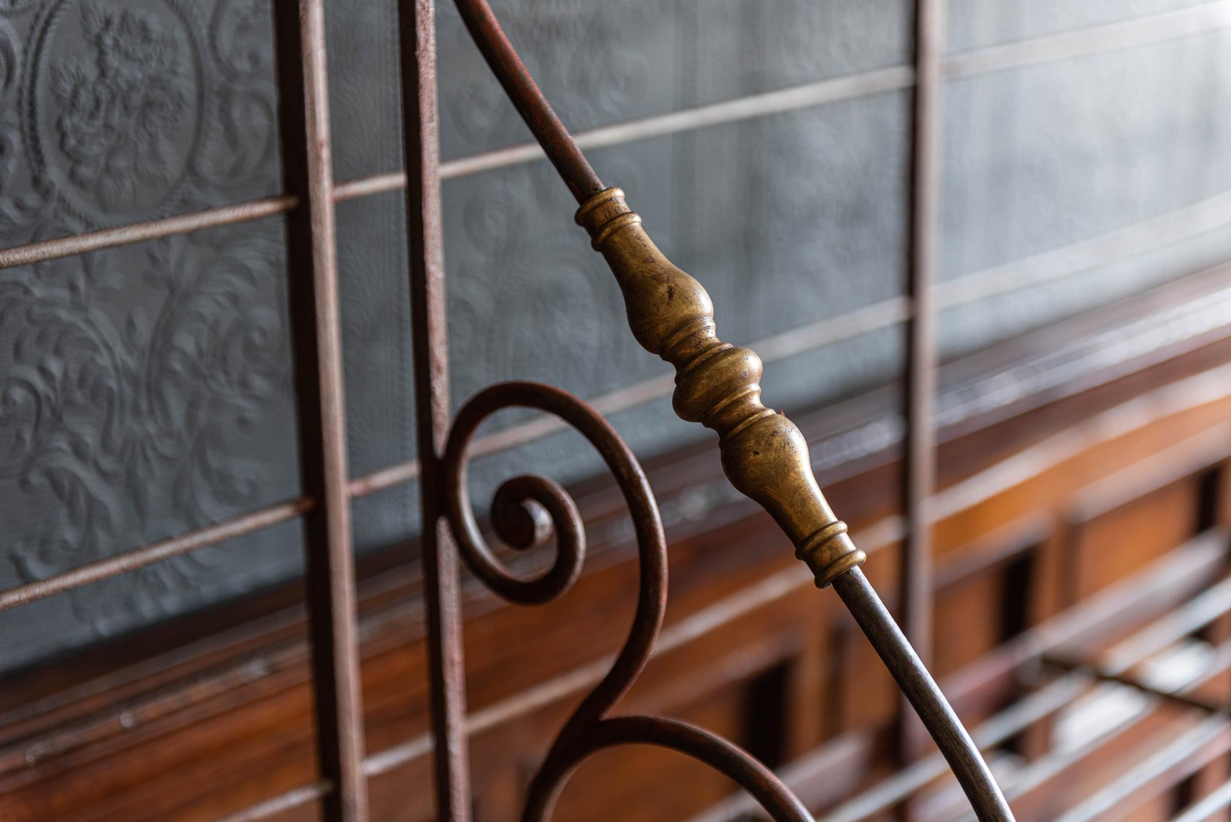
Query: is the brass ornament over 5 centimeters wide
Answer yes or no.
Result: no
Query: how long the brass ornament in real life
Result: The longest visible dimension of the brass ornament is 11.5 centimeters.
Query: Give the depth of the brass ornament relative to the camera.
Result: Along the camera's viewing axis, the brass ornament is 52.2 centimeters out.
